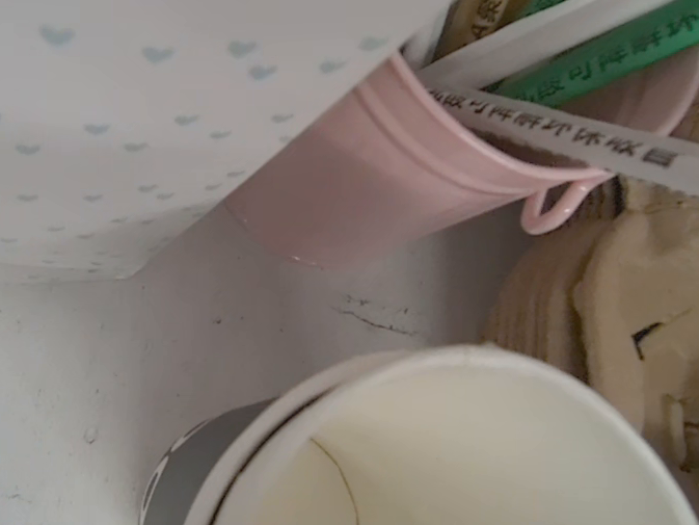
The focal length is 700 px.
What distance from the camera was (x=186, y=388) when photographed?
0.23 m

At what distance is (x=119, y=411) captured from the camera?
0.22 metres

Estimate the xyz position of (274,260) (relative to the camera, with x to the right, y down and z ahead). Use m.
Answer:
(-0.028, 0.000, 0.252)

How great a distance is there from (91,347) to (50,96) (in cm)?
15.3

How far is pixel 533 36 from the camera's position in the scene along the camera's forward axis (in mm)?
186

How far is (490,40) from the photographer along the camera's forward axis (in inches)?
7.52

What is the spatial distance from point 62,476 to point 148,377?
0.04 m

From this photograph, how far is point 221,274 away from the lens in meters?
0.24

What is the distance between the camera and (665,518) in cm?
13.8

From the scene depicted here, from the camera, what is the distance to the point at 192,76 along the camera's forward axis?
3.17 inches

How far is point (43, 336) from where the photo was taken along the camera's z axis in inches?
8.23

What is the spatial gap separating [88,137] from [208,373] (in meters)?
0.15

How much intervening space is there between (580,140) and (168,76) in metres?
0.10

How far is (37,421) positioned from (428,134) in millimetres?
144

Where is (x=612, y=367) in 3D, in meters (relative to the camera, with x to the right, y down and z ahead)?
(0.070, 0.027, 0.221)

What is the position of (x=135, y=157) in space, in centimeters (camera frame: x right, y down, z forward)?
(-3.3, -1.5, 10.2)

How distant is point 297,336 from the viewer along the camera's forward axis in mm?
252
